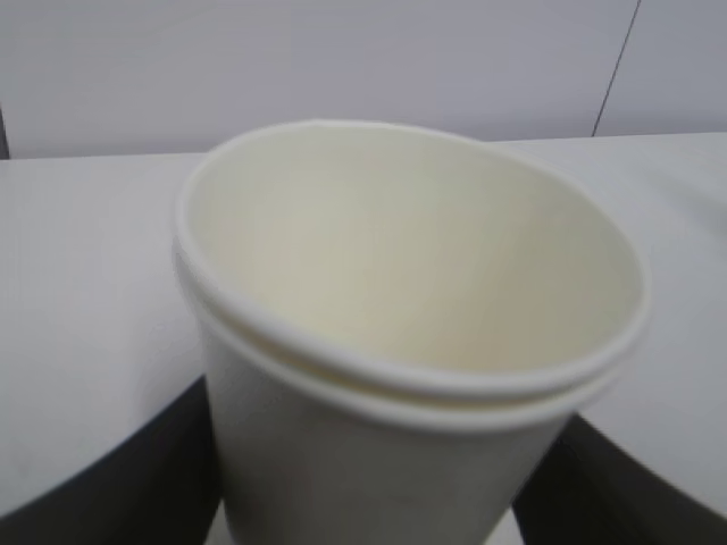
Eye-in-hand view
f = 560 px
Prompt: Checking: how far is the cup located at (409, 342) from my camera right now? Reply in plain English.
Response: Depth: 0.135 m.

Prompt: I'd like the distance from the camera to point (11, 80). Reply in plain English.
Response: 0.256 m or so.

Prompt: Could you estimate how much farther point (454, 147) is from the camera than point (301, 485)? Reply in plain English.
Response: Close to 0.042 m.

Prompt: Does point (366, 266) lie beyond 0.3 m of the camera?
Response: no

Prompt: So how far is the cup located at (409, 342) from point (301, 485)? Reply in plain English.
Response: Close to 0.065 m.

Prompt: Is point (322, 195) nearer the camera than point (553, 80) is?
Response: yes

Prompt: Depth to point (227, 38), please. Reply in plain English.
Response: Looks like 0.287 m.

